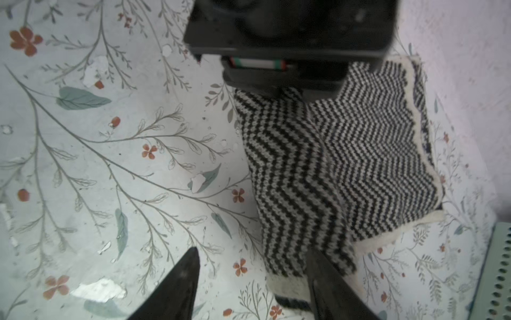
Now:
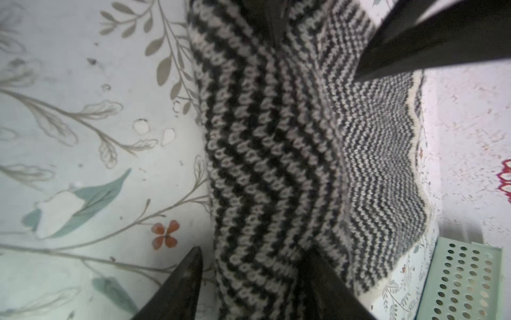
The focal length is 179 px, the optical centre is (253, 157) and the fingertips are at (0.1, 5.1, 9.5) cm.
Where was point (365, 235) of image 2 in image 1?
[366, 199]
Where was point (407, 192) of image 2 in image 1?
[411, 170]
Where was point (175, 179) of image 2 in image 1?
[240, 167]
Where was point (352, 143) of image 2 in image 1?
[348, 137]
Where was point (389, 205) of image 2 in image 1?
[388, 179]
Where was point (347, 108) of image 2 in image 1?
[340, 114]
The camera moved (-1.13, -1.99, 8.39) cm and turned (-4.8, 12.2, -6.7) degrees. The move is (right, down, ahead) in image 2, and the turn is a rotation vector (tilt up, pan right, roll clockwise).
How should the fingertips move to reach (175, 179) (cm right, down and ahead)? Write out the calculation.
Match in image 1: (240, 167)
Lens distortion: small
With the camera's turn undone = (240, 167) rotated by (4.8, -12.2, 6.7) degrees = (200, 148)
Disparity in y = 148 - 179 = -31 px
Pixels from centre = 148 - 157 = -9 px
Depth = (focal length * move down - pixels from centre * move ahead) / disparity = (179 * (-1.99) - (-9) * 8.39) / (-31) = (-356.21 - (-75.51)) / (-31) = -280.7 / (-31) = 9.1 cm
Right of the camera = (x - centre x) * depth / focal length = (175 - 253) * 9.1 / 179 = -4.0 cm
Down from the camera = (y - centre y) * depth / focal length = (179 - 157) * 9.1 / 179 = 1.1 cm
Offset = (right, down, depth) - fingertips = (-4.0, 1.1, 9.1) - (0.1, 5.1, 9.5) = (-4.1, -4.0, -0.4) cm
Between the fingers? no
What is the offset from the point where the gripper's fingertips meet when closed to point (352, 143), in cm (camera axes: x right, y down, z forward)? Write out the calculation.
Match in image 1: (348, 137)
Lens distortion: small
With the camera's turn undone = (348, 137) rotated by (4.8, -12.2, 6.7) degrees = (307, 132)
Disparity in x = 307 - 352 = -45 px
Pixels from centre = 307 - 253 = 54 px
Depth = (focal length * move right - pixels from centre * move ahead) / disparity = (179 * (-1.13) - 54 * 8.39) / (-45) = (-202.27 - 453.06) / (-45) = -655.33 / (-45) = 14.6 cm
Right of the camera = (x - centre x) * depth / focal length = (352 - 253) * 14.6 / 179 = 8.1 cm
Down from the camera = (y - centre y) * depth / focal length = (143 - 157) * 14.6 / 179 = -1.1 cm
Offset = (right, down, depth) - fingertips = (8.1, -1.1, 14.6) - (0.1, 5.1, 9.5) = (8.0, -6.2, 5.1) cm
Between the fingers? no
